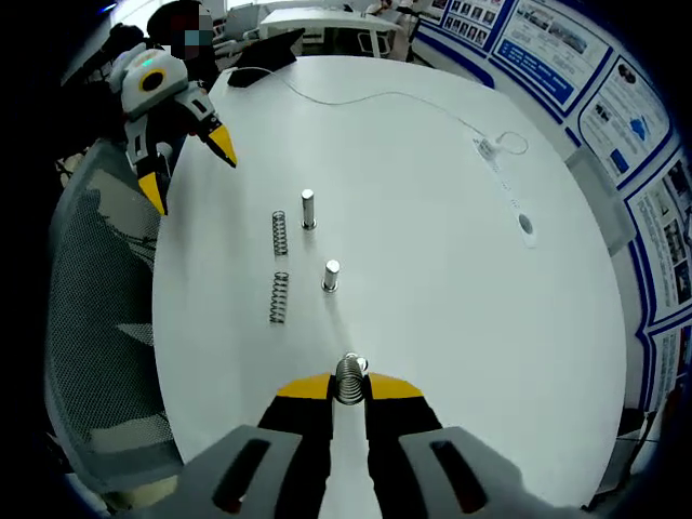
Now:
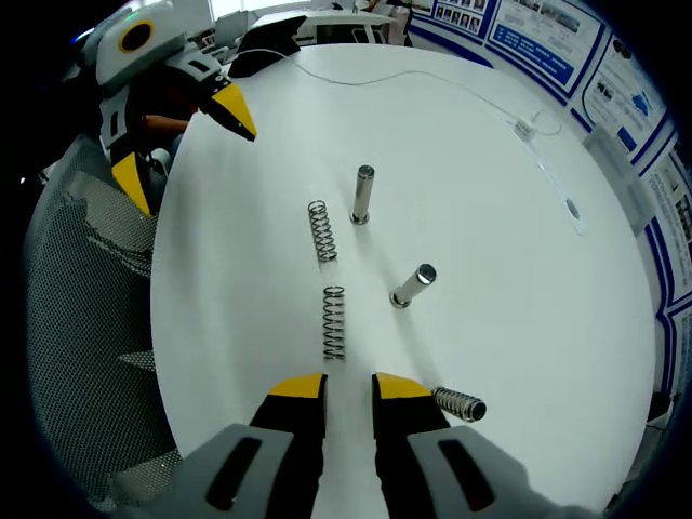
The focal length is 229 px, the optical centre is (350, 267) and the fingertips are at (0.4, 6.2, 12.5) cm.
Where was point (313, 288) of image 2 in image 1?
[268, 272]
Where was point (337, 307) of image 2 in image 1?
[282, 287]
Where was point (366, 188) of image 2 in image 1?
[309, 206]
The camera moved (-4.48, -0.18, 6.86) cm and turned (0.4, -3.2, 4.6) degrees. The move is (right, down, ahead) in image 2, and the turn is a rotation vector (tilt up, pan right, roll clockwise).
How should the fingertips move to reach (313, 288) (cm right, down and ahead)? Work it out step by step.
Match in image 1: (268, 272)
Lens distortion: too large to triangulate
Depth by eye ~ 17.1 cm
Right of the camera = (x - centre x) * depth / focal length = (313 - 350) * 17.1 / 229 = -2.8 cm
Down from the camera = (y - centre y) * depth / focal length = (288 - 267) * 17.1 / 229 = 1.6 cm
Offset = (right, down, depth) - fingertips = (-2.8, 1.6, 17.1) - (0.4, 6.2, 12.5) = (-3.2, -4.6, 4.6) cm
Would closing now pinch that exact spot? no
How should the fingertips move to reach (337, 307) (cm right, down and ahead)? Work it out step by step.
Match in image 1: (282, 287)
Lens distortion: small
Corrected for the turn = (282, 287) rotated by (-0.4, 3.2, -4.6) degrees = (297, 293)
Disparity in x = 297 - 337 = -40 px
Pixels from centre = 297 - 350 = -53 px
Depth = (focal length * move right - pixels from centre * move ahead) / disparity = (229 * (-4.48) - (-53) * 6.86) / (-40) = (-1025.92 - (-363.58)) / (-40) = -662.34 / (-40) = 16.6 cm
Right of the camera = (x - centre x) * depth / focal length = (337 - 350) * 16.6 / 229 = -0.9 cm
Down from the camera = (y - centre y) * depth / focal length = (307 - 267) * 16.6 / 229 = 2.9 cm
Offset = (right, down, depth) - fingertips = (-0.9, 2.9, 16.6) - (0.4, 6.2, 12.5) = (-1.3, -3.3, 4.1) cm
Would closing now pinch that exact spot? no
